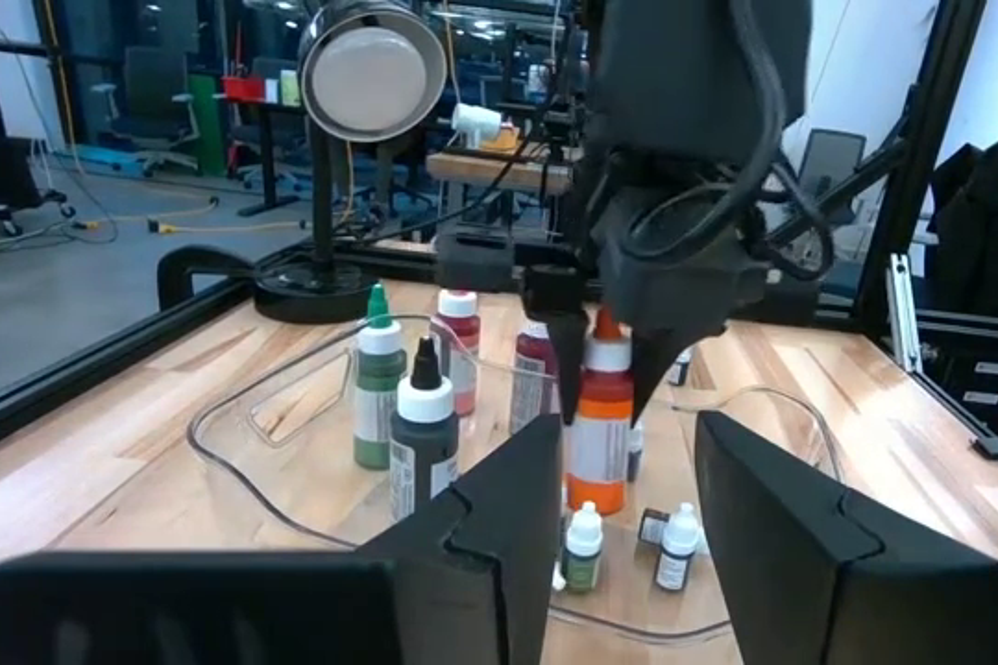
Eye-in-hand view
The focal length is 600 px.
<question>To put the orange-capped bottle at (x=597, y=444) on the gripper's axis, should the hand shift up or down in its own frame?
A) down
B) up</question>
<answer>A) down</answer>
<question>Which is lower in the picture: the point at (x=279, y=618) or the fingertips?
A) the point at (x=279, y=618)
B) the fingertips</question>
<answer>A) the point at (x=279, y=618)</answer>
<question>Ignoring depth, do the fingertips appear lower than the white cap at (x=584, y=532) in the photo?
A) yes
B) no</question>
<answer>B) no</answer>
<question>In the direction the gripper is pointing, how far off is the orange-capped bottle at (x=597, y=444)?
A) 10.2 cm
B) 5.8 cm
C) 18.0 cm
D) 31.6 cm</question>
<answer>C) 18.0 cm</answer>
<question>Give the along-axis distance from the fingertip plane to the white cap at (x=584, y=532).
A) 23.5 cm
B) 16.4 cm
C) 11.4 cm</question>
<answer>B) 16.4 cm</answer>
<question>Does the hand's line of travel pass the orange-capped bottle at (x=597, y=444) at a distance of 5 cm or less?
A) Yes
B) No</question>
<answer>B) No</answer>
